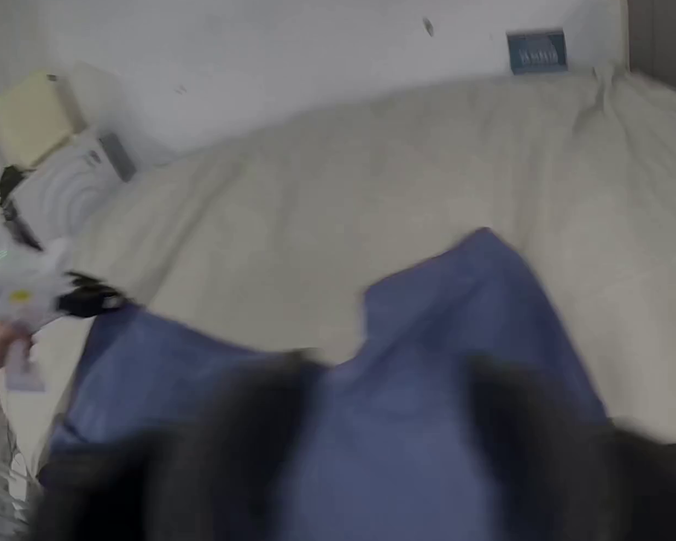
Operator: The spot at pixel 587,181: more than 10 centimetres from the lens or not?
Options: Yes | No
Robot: Yes
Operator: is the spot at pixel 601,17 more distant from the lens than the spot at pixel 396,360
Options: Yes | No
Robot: Yes
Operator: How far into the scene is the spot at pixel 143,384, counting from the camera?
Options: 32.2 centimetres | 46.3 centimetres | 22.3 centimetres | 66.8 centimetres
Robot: 32.2 centimetres
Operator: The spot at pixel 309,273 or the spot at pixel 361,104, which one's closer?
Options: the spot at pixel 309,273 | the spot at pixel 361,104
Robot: the spot at pixel 309,273
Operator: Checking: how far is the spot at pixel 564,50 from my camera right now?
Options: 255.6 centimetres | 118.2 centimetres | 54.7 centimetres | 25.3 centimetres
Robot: 54.7 centimetres
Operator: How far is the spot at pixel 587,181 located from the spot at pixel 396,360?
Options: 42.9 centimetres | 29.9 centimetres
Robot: 29.9 centimetres
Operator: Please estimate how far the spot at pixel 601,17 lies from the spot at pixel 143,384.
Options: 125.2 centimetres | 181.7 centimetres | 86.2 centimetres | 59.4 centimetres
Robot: 125.2 centimetres
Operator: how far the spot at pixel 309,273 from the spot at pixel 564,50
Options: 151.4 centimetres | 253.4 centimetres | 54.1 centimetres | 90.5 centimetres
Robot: 90.5 centimetres
